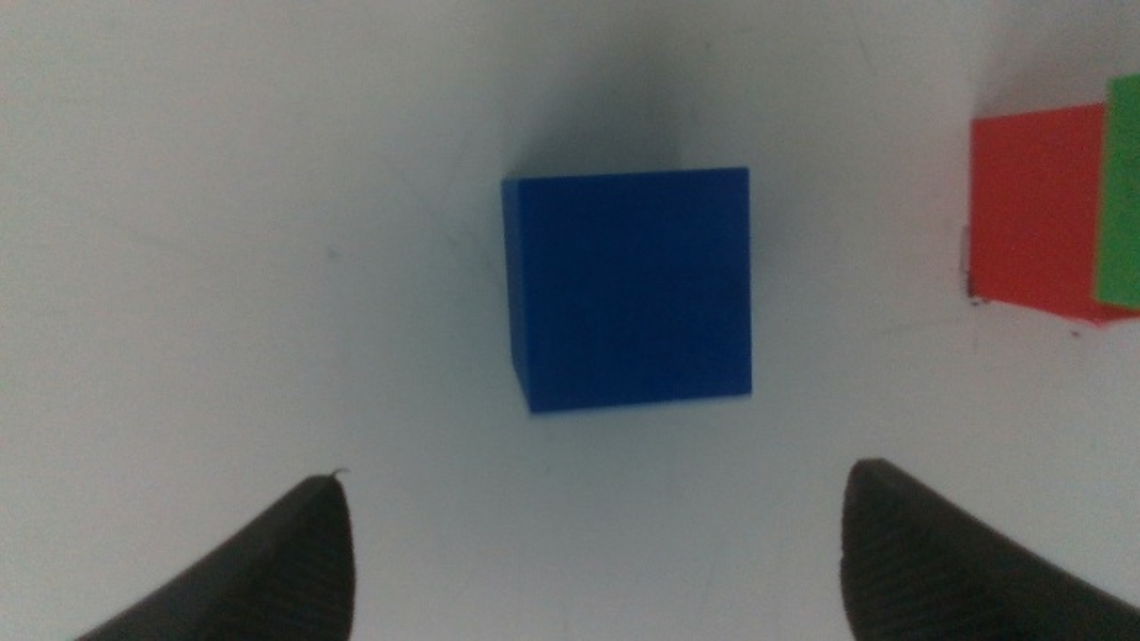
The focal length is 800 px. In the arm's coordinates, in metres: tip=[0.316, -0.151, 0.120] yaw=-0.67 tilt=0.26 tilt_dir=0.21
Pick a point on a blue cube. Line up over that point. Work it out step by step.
Blue cube: pixel (627, 243)
Where the gripper would land: (549, 408)
Offset right in the picture ≈ 0.019 m
Offset up in the picture ≈ 0.036 m
Picture right, in the arm's axes = (cos(yaw), sin(yaw)) = (cos(-0.67), sin(-0.67)) = (0.784, -0.621)
Picture up, in the arm's axes = (-sin(yaw), cos(yaw)) = (0.621, 0.784)
Move = offset right × picture right + offset up × picture up = 0.019 × (0.784, -0.621) + 0.036 × (0.621, 0.784) = (0.037, 0.016) m
New position = tip + move = (0.316, -0.151) + (0.037, 0.016) = (0.353, -0.135) m
Length of the move = √(0.037² + 0.016²) = 0.040 m
Already lined up (within 0.02 m)? 0.040 ≥ 0.02, so no
